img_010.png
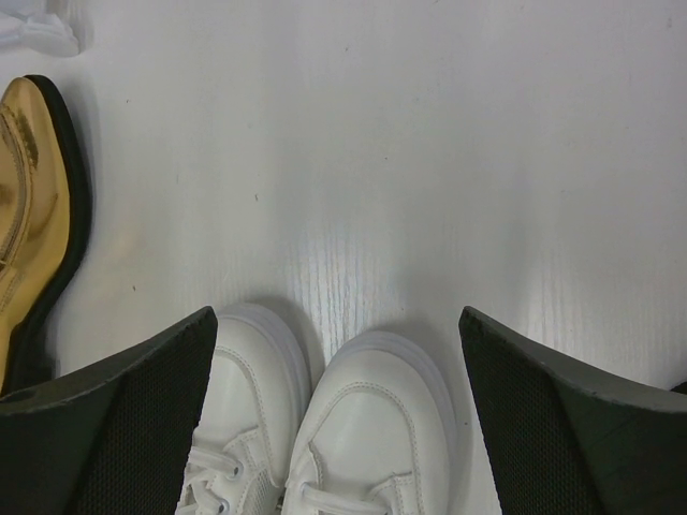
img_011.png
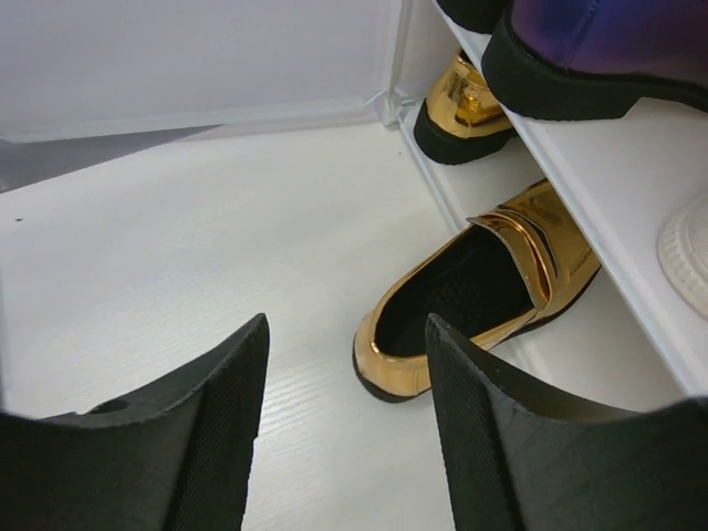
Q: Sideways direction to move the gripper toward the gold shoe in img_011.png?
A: right
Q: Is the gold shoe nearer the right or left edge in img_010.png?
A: left
